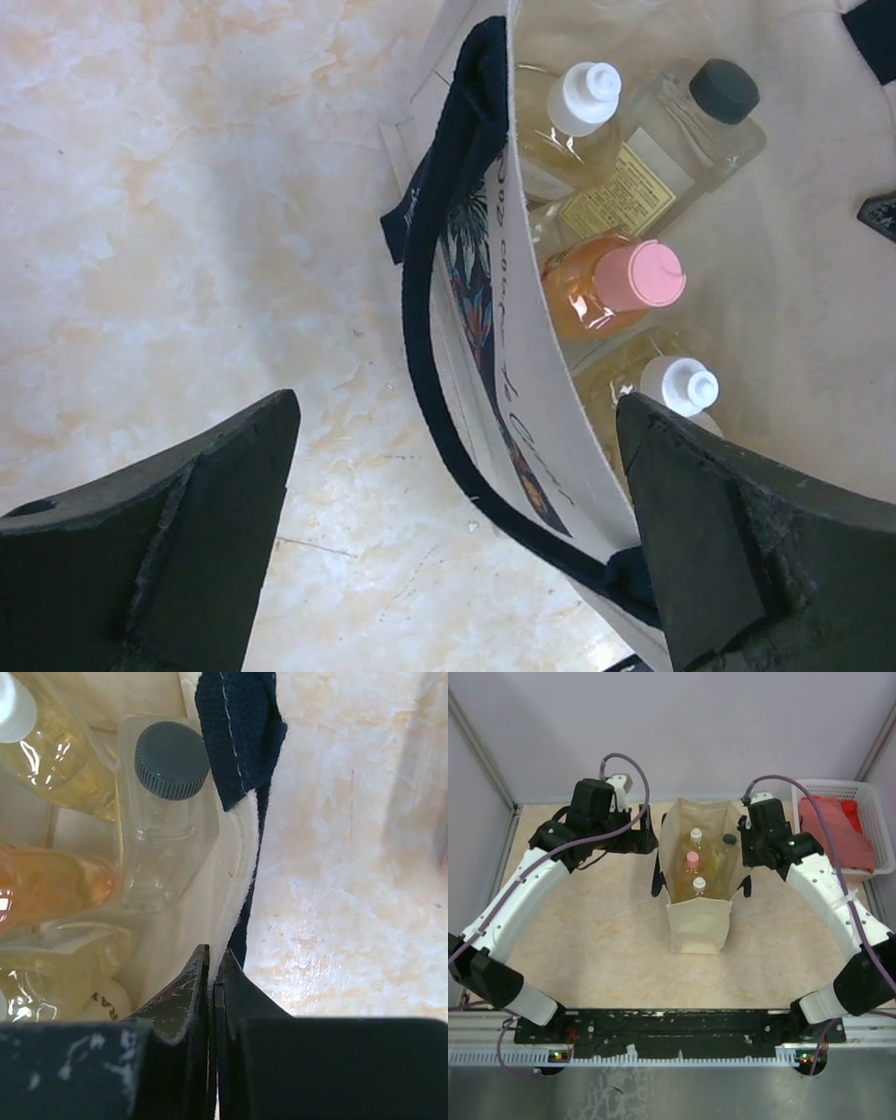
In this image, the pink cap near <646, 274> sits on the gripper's right.
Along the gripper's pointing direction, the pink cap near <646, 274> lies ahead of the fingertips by 0.10 m.
